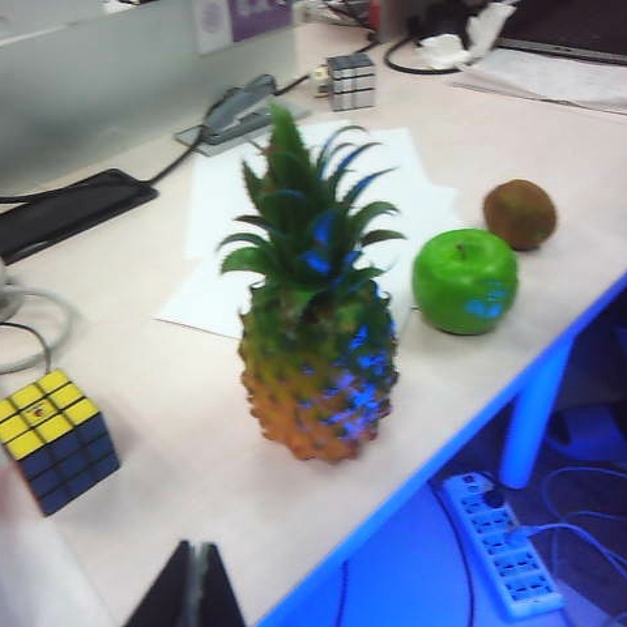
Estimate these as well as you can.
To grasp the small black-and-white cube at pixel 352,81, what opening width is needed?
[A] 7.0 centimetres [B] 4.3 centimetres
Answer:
A
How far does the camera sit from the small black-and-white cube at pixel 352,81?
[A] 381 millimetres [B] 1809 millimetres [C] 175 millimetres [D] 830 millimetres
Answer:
D
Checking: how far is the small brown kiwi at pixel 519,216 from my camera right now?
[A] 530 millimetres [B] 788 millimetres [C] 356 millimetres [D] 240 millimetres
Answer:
A
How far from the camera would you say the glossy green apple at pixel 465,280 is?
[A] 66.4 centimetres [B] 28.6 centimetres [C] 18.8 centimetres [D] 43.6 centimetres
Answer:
D
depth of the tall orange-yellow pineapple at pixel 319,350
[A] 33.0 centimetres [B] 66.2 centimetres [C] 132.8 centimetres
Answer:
A
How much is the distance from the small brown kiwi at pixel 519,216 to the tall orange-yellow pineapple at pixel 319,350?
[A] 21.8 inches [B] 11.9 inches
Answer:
B
